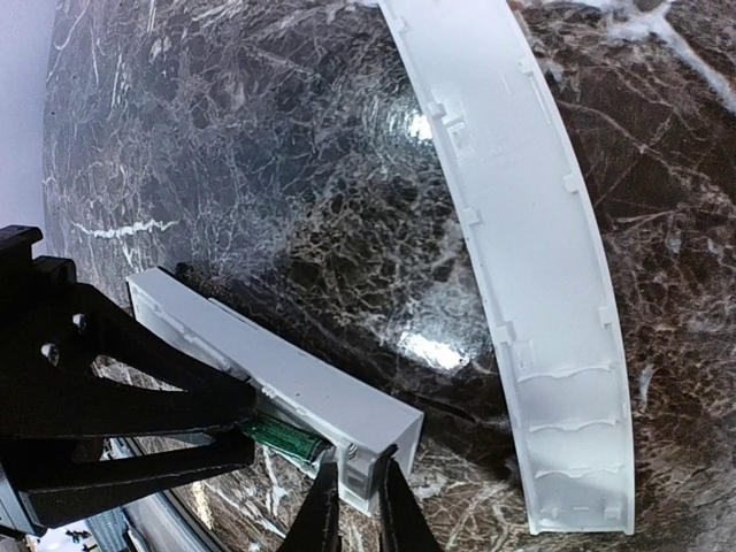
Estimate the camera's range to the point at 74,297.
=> Approximately 5 inches
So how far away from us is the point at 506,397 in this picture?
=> Approximately 3 inches
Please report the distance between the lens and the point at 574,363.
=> Approximately 3 inches
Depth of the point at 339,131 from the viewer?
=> Approximately 4 inches
